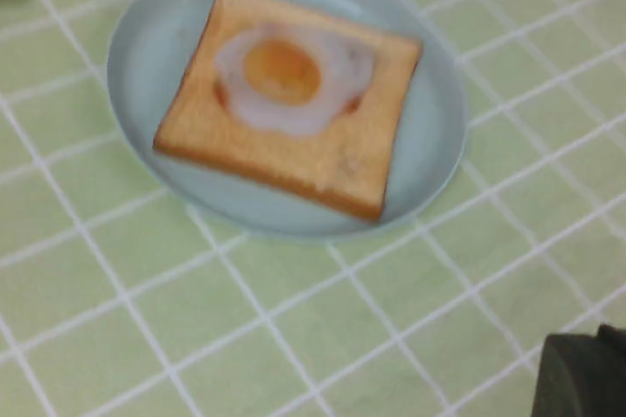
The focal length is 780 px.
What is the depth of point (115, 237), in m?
0.358
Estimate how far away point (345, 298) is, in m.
0.364
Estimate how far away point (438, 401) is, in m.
0.348
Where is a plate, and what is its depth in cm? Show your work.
Pixel: (158, 31)
Edges: (107, 66), (465, 126)
Size in pixels = sqrt((465 - 107)^2 + (126 - 66)^2) = 363 px
True size ≈ 18.6 cm
Distance = focal length * true size / size in pixels = 780 * 18.6 / 363 = 40.0 cm
